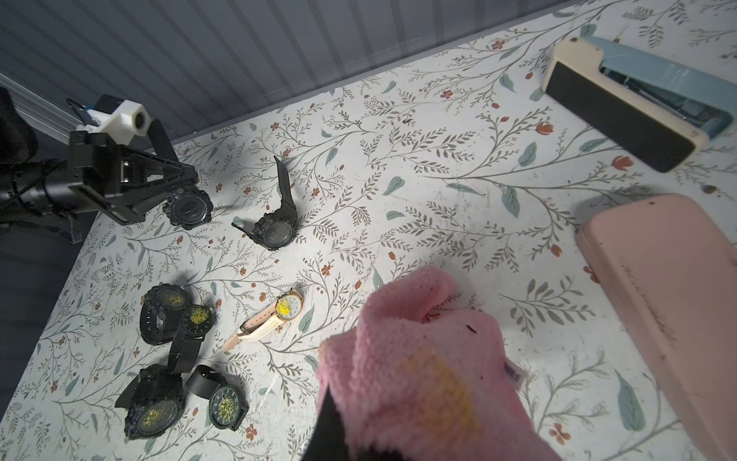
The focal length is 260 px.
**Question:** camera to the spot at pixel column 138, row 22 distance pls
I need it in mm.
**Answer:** 426

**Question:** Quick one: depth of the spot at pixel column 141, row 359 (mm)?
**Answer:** 389

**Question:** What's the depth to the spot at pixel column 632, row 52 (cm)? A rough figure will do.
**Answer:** 25

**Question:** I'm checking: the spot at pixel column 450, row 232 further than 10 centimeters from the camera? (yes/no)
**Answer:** yes

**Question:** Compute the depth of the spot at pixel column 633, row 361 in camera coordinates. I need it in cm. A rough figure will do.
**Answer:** 20

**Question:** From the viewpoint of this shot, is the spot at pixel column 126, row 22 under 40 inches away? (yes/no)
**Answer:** yes

